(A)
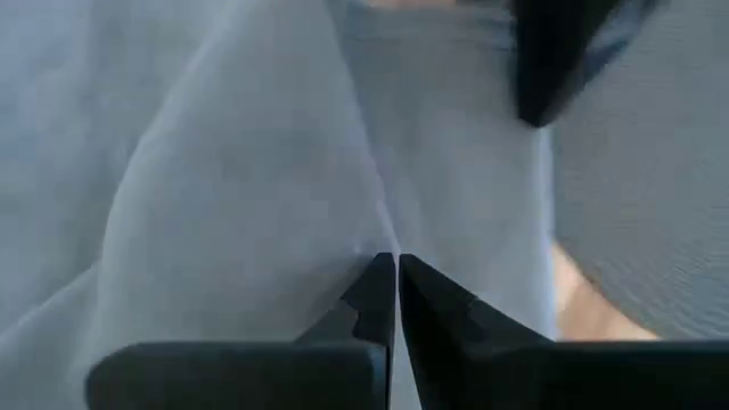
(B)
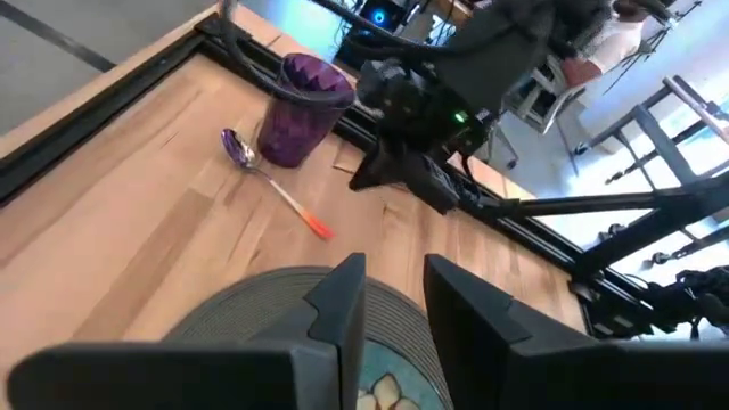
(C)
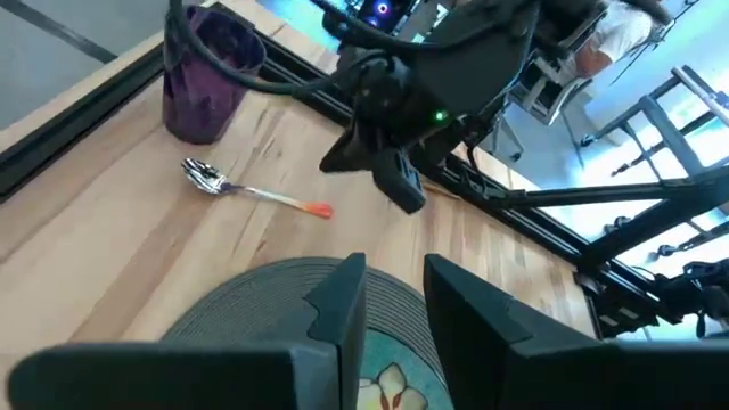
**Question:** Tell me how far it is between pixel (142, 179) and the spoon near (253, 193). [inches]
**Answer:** 4.1 inches.

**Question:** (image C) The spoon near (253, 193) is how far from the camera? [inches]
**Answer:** 15.9 inches.

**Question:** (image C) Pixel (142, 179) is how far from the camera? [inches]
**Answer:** 13.6 inches.

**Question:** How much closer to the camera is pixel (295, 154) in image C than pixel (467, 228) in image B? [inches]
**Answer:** 4.9 inches.

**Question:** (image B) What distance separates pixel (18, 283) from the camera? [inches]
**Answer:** 10.2 inches.

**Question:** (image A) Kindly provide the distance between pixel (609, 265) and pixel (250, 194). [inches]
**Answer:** 6.1 inches.

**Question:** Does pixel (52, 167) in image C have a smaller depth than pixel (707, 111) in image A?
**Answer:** No.

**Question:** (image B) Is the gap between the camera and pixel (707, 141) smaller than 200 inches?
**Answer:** Yes.

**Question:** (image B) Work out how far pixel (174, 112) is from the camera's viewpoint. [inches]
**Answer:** 16.5 inches.

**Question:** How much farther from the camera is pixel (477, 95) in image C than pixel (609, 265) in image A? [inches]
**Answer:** 3.1 inches.

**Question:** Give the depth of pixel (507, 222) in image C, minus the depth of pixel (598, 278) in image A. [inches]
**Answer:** 18.7 inches.

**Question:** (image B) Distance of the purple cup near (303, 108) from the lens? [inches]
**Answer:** 15.5 inches.

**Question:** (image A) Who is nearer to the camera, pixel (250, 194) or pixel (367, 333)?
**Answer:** Pixel (367, 333).

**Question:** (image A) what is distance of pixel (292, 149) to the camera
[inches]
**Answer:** 5.0 inches.

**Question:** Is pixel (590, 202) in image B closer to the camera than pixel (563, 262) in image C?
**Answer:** Yes.

